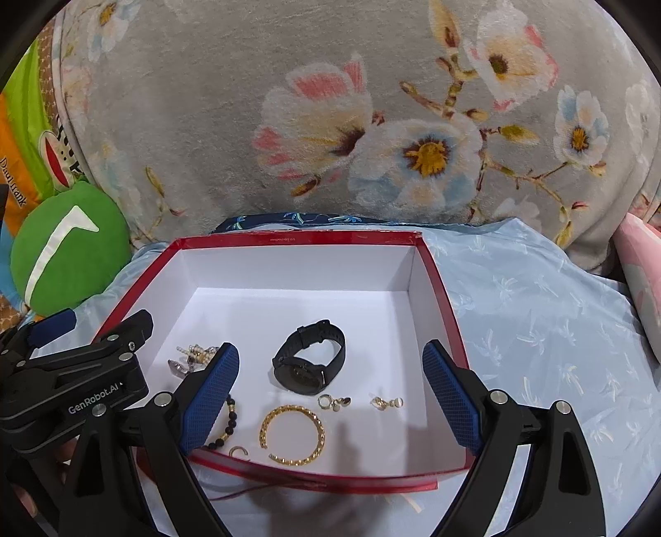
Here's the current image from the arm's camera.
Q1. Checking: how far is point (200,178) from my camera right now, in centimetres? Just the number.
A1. 38

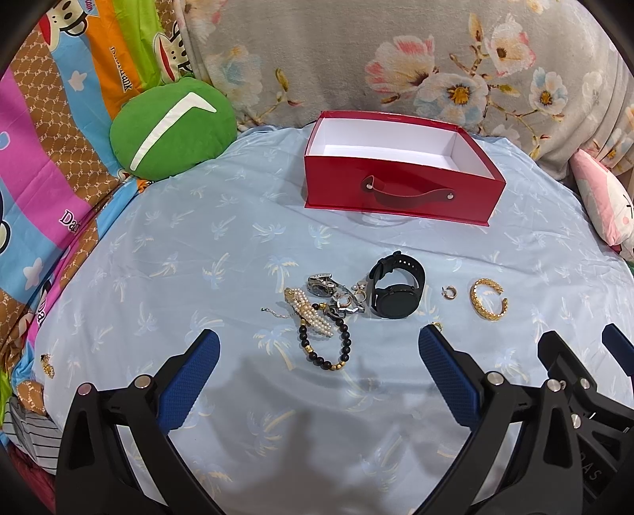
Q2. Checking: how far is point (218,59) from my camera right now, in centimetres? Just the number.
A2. 46

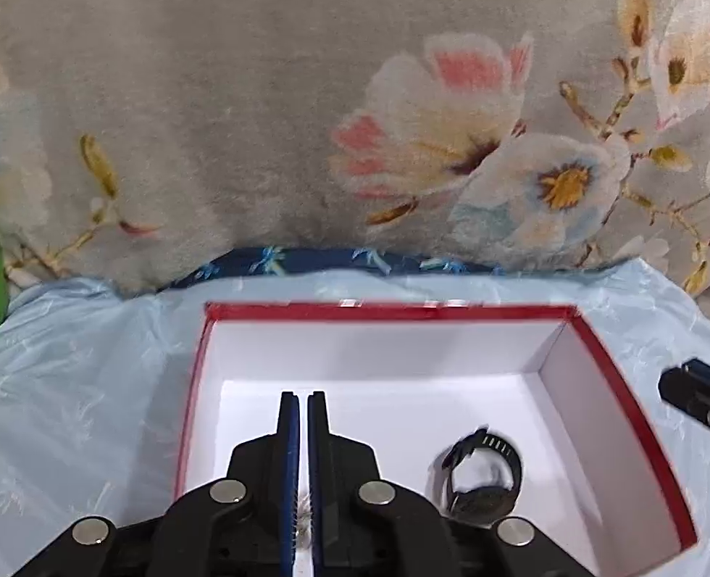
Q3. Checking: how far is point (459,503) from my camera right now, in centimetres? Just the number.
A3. 28

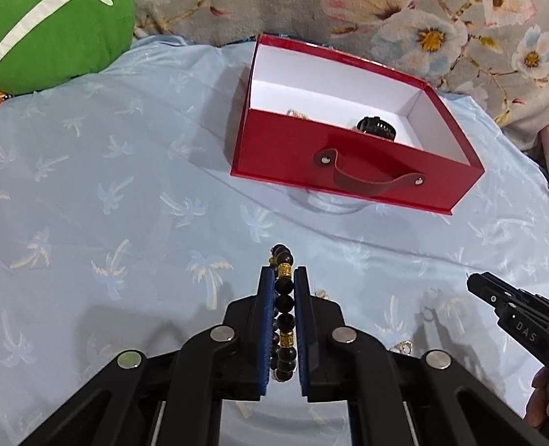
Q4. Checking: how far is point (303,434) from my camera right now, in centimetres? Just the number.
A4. 19

